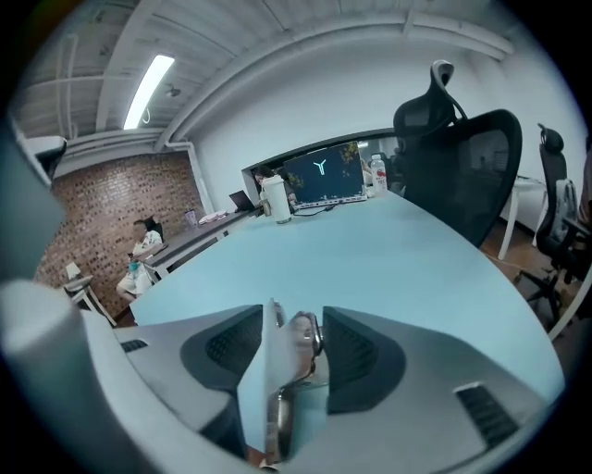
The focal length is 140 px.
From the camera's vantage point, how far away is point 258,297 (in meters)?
0.21

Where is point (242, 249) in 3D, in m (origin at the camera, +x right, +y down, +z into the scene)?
(-0.174, 0.046, 0.430)

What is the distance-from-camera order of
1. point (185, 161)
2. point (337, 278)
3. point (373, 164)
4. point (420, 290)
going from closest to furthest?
point (420, 290) < point (337, 278) < point (373, 164) < point (185, 161)

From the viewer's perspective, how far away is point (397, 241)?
0.25 metres

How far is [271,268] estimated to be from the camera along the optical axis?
0.950 feet

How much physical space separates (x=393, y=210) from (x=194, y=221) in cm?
148.7

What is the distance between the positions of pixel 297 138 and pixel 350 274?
1950 millimetres

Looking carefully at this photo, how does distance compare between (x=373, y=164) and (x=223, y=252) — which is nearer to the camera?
(x=223, y=252)

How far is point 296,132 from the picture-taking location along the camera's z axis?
1593 mm

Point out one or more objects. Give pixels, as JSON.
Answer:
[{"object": "black office chair", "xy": [462, 167]}]

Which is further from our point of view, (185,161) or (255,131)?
(185,161)

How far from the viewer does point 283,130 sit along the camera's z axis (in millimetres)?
1620

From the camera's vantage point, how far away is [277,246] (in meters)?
0.38

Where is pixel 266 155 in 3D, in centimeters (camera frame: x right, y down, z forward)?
(-43.3, -115.5, 182.5)

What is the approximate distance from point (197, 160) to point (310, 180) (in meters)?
2.70

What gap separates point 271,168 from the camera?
6.824 feet

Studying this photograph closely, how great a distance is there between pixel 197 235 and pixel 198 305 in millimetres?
796

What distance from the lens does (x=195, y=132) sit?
74.57 inches
